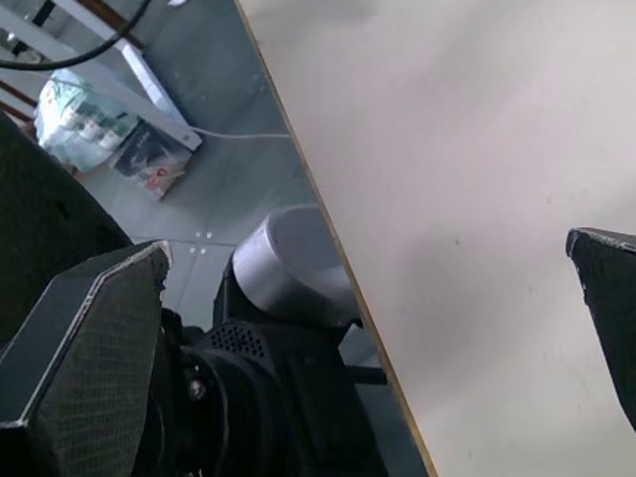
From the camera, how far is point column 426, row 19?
24.0 cm

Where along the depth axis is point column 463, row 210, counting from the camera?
19.1 cm

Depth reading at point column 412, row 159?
21.4 cm

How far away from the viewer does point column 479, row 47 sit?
21.6 cm

